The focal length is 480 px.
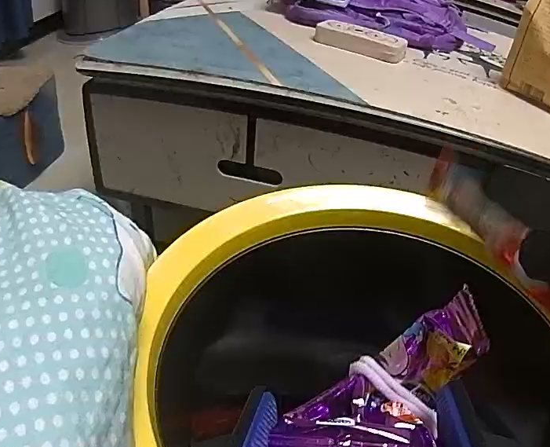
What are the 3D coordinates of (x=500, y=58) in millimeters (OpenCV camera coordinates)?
(455, -362, 899)

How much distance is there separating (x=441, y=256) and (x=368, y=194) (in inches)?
2.52

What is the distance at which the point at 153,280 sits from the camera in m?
0.241

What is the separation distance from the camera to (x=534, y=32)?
655mm

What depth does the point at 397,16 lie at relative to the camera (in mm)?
883

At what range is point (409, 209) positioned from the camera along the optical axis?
307 millimetres

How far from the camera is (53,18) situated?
209.2 centimetres

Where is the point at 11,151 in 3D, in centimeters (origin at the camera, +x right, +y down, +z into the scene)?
(-66.1, -19.6, 107.3)

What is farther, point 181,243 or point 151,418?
point 181,243

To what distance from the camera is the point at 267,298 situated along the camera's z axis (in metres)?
0.308

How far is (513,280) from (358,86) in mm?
461

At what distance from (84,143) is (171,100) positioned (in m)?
0.735

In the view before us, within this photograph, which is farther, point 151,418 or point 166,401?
point 166,401

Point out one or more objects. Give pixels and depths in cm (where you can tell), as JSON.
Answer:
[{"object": "round trash bin", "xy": [164, 338], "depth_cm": 23.3}, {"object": "crinkled purple wrapper", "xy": [376, 414]}]

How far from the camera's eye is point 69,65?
1.794 m

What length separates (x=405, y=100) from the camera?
65.8cm

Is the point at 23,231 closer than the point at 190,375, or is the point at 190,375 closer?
the point at 23,231

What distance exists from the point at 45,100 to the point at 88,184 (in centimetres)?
25.7
